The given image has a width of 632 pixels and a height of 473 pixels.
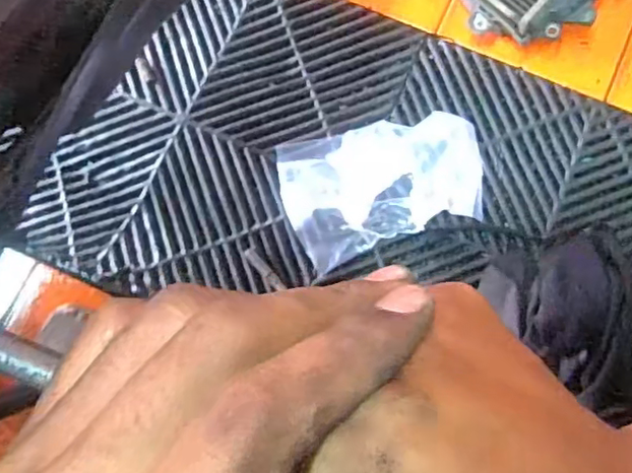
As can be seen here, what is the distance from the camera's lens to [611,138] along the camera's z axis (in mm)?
621

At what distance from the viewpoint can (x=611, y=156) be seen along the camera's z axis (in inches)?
24.40

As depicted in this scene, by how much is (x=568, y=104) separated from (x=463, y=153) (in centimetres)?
14.8

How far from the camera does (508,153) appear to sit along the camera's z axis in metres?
0.64

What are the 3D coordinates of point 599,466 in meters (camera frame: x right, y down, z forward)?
(0.062, 0.050, 0.131)

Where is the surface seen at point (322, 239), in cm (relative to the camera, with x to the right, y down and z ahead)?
(1.0, 0.1, 63.2)

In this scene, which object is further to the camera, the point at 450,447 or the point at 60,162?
the point at 60,162

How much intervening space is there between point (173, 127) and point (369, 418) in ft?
2.00

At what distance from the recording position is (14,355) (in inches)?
6.55

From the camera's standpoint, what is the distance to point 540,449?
12.4cm

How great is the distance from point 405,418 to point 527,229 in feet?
1.80

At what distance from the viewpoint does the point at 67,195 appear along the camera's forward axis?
0.68m

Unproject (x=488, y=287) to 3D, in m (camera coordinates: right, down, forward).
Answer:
(0.174, 0.050, 0.599)

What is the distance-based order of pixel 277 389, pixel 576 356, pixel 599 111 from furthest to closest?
pixel 599 111, pixel 576 356, pixel 277 389

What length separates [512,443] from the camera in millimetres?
121

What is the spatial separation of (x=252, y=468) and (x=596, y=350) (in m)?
0.48

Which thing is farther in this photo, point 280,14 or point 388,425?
point 280,14

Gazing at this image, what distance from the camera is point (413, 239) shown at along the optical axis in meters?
0.63

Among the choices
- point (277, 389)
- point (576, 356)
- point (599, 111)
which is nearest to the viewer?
point (277, 389)

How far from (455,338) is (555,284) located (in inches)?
16.73

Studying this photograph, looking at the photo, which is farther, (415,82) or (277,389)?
(415,82)

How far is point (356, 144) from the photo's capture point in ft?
2.09

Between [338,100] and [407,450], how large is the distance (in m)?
0.58
